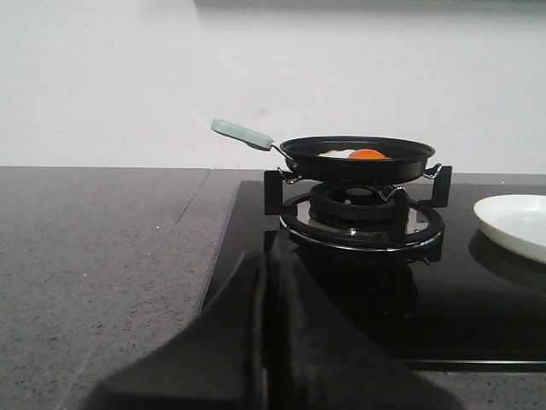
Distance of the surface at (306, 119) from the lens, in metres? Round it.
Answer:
0.72
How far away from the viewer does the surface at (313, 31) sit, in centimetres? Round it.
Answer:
67
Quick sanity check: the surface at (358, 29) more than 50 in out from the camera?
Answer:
no
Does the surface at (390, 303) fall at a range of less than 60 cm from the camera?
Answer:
yes
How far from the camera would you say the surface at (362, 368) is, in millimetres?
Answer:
63
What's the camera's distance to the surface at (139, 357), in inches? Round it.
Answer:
10
